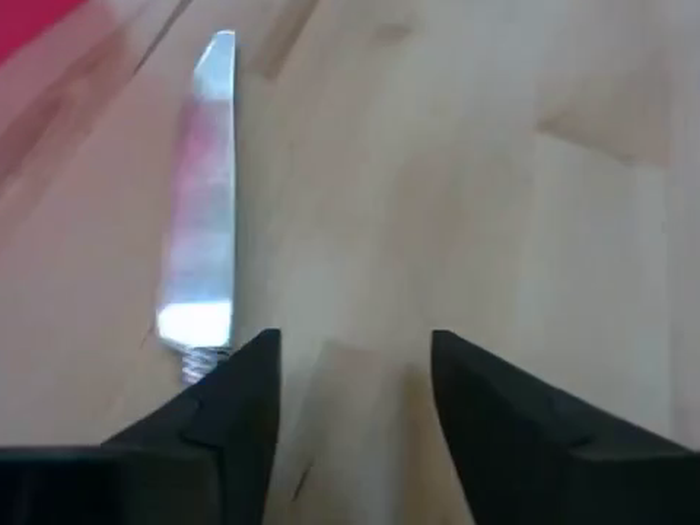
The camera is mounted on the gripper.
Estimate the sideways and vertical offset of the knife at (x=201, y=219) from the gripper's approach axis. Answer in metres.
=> Left 0.041 metres, up 0.023 metres
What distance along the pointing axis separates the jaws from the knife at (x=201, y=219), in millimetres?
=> Around 30 millimetres
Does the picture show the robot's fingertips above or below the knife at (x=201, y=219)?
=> Below
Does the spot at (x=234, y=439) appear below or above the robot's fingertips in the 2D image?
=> Below
